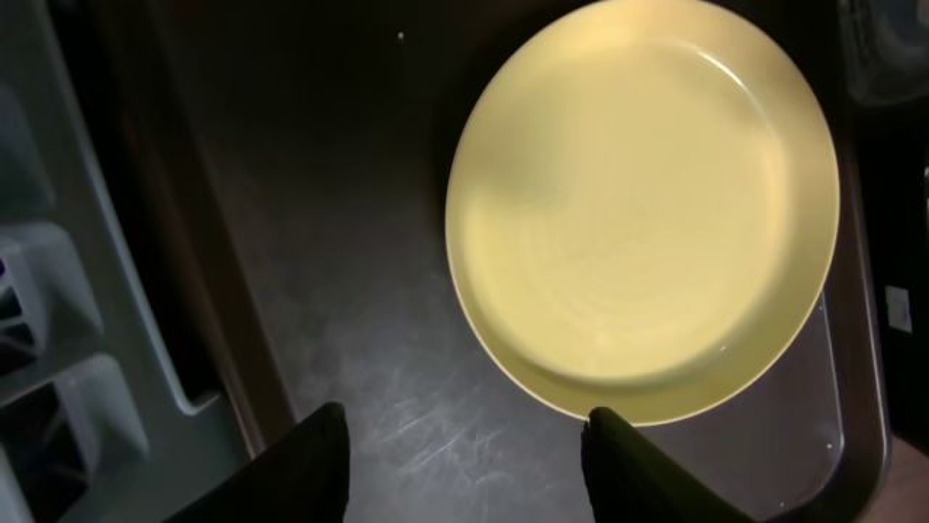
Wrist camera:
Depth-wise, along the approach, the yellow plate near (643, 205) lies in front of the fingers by 13.8 centimeters.
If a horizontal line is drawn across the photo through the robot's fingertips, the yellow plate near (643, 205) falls above it.
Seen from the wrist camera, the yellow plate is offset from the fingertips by 8.2 centimeters right.
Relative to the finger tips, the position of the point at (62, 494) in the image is lower.
